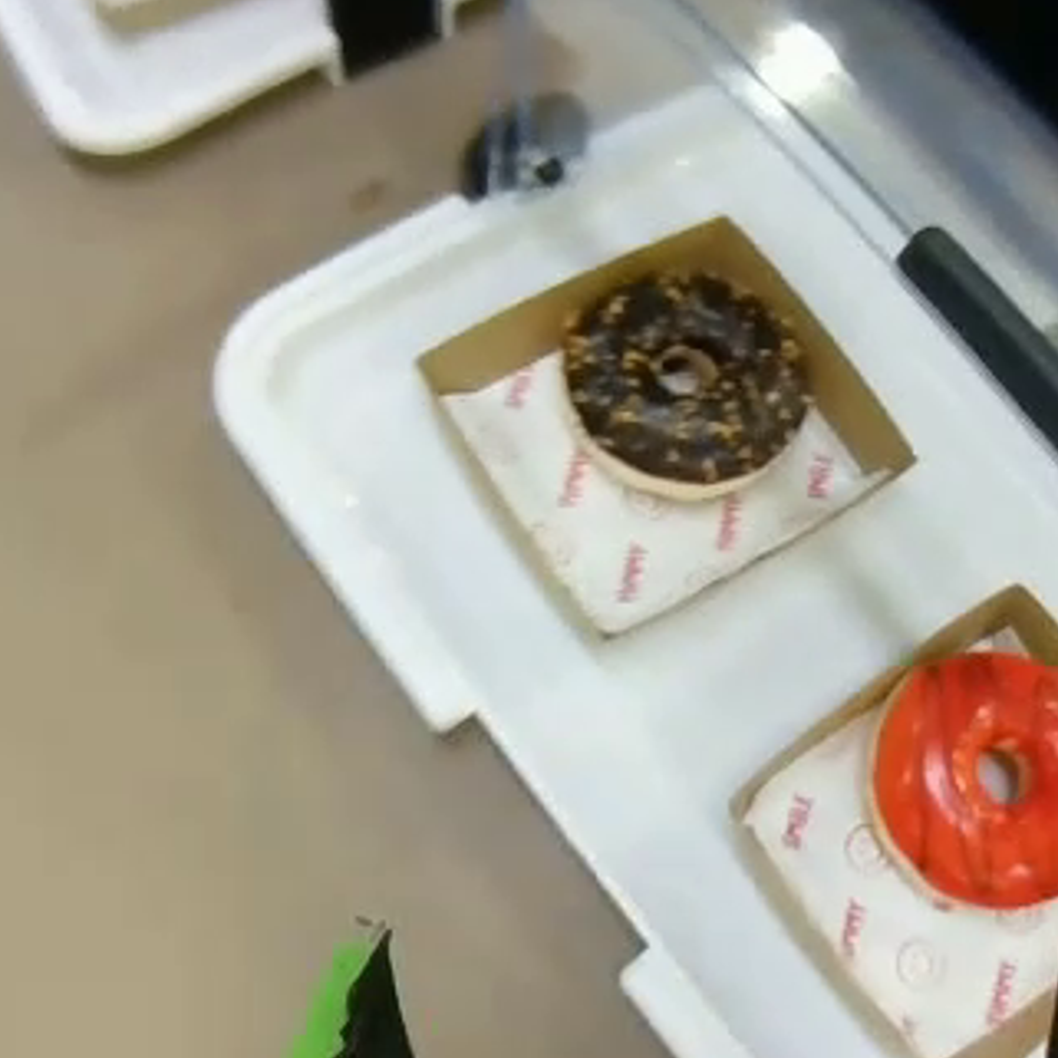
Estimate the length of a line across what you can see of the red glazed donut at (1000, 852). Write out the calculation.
Actual span ≈ 8.8 cm
Opposite edges: (997, 654), (997, 908)
Span in the image = 908 - 654 = 254 px
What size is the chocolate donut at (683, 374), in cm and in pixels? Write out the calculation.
Actual span ≈ 9.0 cm
Opposite edges: (599, 298), (767, 465)
Span in the image = √((767 - 599)² + (465 - 298)²) = 237 px
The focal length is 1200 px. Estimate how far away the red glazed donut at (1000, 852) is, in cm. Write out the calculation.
Distance from the camera = focal length × actual span / span in the image = 1200 × 8.8 / 254 = 41.6 cm
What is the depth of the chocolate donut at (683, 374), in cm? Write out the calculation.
Distance from the camera = focal length × actual span / span in the image = 1200 × 9.0 / 237 = 45.6 cm
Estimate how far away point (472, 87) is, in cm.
49.9
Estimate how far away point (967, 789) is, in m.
0.391
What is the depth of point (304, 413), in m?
0.427
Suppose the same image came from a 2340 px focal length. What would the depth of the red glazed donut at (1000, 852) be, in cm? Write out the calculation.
Distance from the camera = focal length × actual span / span in the image = 2340 × 8.8 / 254 = 81.1 cm
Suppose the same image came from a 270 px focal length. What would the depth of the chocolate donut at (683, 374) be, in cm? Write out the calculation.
Distance from the camera = focal length × actual span / span in the image = 270 × 9.0 / 237 = 10.3 cm
